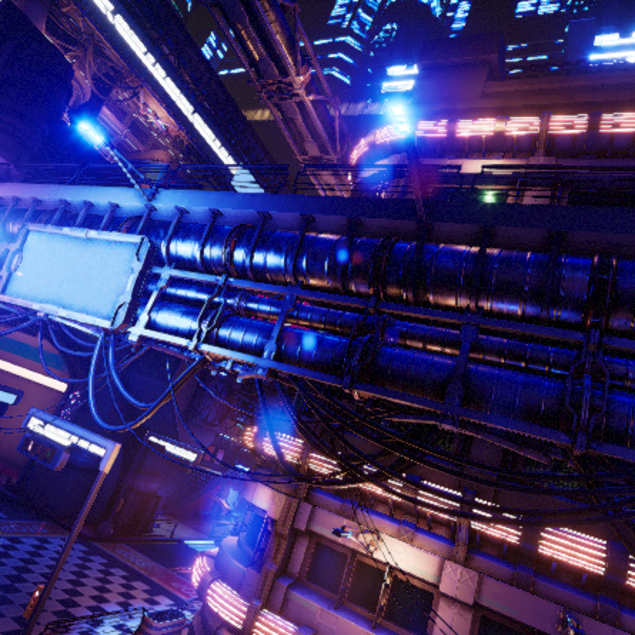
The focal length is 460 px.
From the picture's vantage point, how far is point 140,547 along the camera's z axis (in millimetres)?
33690

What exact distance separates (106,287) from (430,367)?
10.6 meters

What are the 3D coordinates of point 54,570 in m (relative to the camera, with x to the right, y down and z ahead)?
(-8.66, 8.28, 15.83)

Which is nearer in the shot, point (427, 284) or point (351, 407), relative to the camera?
point (427, 284)

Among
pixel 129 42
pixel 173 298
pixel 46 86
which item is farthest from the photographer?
pixel 129 42

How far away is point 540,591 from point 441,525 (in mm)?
2753

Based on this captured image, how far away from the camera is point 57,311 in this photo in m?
15.5

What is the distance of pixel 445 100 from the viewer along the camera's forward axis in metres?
21.7

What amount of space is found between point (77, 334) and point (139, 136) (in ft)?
178

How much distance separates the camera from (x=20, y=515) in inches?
1230

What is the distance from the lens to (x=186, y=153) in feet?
195

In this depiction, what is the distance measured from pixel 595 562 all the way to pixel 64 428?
58.9ft

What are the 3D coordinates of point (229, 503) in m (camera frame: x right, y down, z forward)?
(-10.31, 21.54, 55.25)

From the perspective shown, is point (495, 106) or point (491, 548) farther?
point (495, 106)

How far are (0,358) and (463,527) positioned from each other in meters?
43.1

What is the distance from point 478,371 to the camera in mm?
10438

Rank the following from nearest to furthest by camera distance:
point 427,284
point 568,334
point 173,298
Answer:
point 568,334 → point 427,284 → point 173,298

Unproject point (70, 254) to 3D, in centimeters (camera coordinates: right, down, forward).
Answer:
(-870, -228, 1624)

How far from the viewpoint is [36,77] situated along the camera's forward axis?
24.7 m

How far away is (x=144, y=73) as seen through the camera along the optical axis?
158 ft

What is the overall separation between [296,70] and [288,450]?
53.5 ft

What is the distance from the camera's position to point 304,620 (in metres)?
13.4

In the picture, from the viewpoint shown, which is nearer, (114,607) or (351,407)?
(351,407)
